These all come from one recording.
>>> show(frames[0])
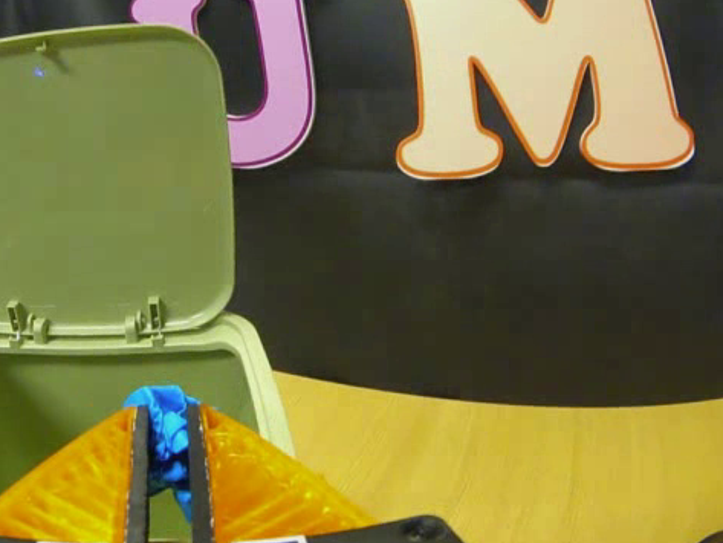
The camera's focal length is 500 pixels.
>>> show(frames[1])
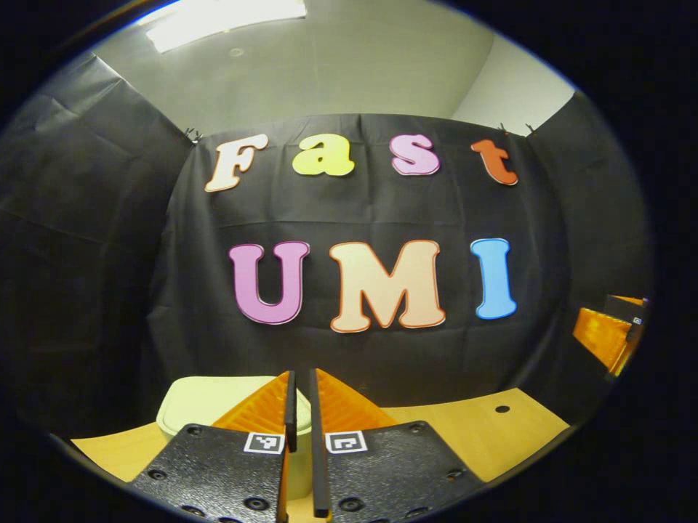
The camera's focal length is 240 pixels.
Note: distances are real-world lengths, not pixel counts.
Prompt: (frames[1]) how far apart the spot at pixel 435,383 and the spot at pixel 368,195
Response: 0.732 metres

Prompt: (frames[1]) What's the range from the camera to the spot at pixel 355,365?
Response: 0.640 metres

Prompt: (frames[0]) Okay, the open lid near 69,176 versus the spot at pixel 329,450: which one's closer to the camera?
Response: The open lid near 69,176

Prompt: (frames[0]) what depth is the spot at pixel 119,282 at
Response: 0.270 metres

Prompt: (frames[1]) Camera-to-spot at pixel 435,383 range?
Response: 0.629 metres

